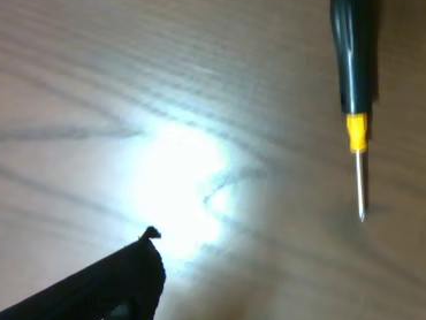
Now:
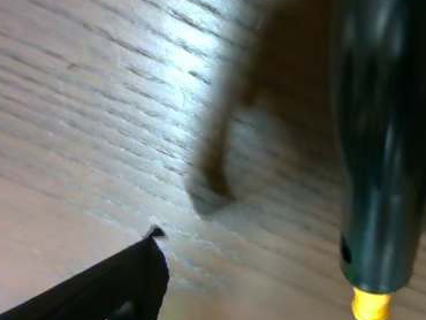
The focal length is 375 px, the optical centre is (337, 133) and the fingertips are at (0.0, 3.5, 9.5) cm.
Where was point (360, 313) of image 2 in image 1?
[353, 142]
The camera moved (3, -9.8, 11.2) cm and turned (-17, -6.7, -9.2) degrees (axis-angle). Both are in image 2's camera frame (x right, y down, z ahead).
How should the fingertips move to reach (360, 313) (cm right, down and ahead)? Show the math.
In image 1: (353, 142)
Lens distortion: small
With the camera's turn undone = (353, 142) rotated by (17, 6.7, 9.2) degrees = (406, 34)
Shift in y = 34 - 313 = -279 px
Pixels from centre = 34 - 133 = -99 px
Depth = (focal length × move down - pixels from centre × move ahead) / shift = (375 × (-9.8) - (-99) × 11.2) / (-279) = (-3675 - (-1108.8)) / (-279) = -2566.2 / (-279) = 9.2 cm
Right of the camera = (x - centre x) × depth / focal length = (360 - 337) × 9.2 / 375 = 0.6 cm
Down from the camera = (y - centre y) × depth / focal length = (313 - 133) × 9.2 / 375 = 4.4 cm
Offset = (right, down, depth) - fingertips = (0.6, 4.4, 9.2) - (0.0, 3.5, 9.5) = (0.6, 0.9, -0.3) cm
Would the fingertips close on that exact spot? yes
